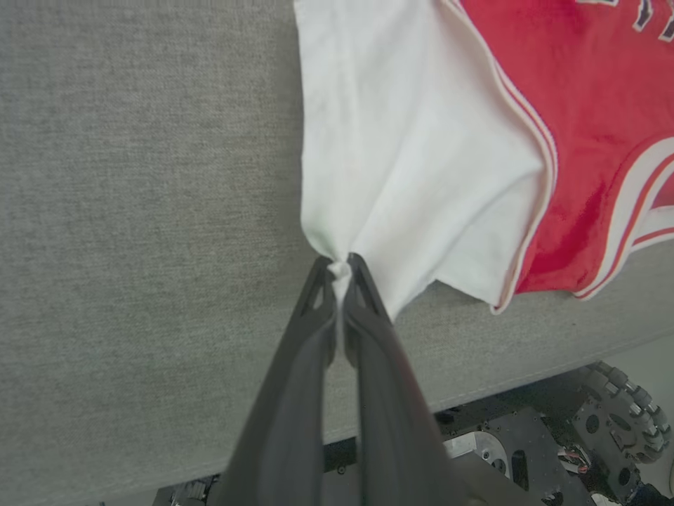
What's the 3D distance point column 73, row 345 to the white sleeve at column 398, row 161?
about 14.1 cm
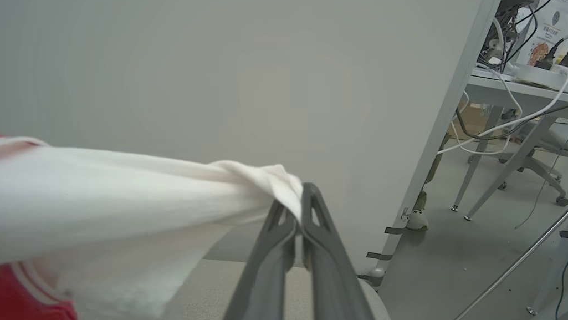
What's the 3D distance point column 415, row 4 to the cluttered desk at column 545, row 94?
about 39.0 cm
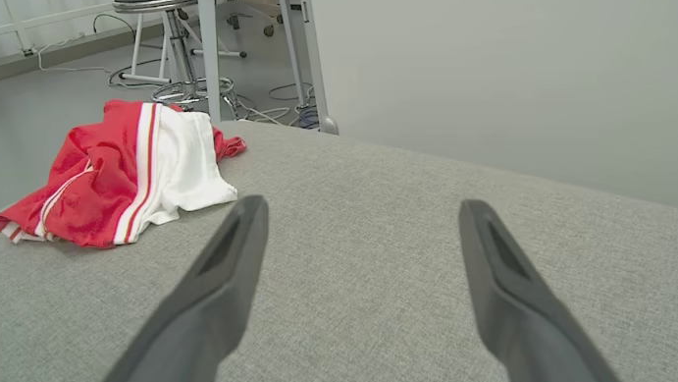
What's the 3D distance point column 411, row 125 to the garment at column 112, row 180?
about 48.8 cm
